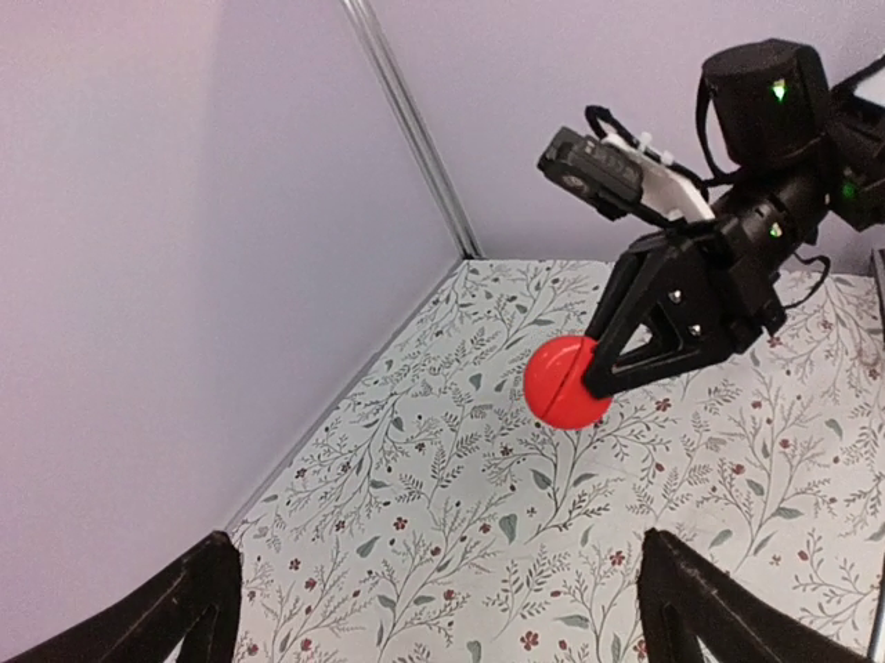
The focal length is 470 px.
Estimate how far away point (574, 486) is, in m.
0.44
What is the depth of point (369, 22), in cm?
68.8
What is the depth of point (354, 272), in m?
0.74
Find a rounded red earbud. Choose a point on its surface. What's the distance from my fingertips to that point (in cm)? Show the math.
Where the fingertips would meet: at (439, 563), depth ≈ 9.4 cm
Rounded red earbud: at (560, 401), depth ≈ 22.7 cm
Ahead = object depth − fingertip depth = 22.7 − 9.4 = 13.3 cm
Right of the fingertips ≈ 6.0 cm
Down from the fingertips ≈ -1.4 cm
Straight-line distance = √(ahead² + right² + down²) = √(13.3² + 6.0² + (-1.4)²) = 14.7 cm
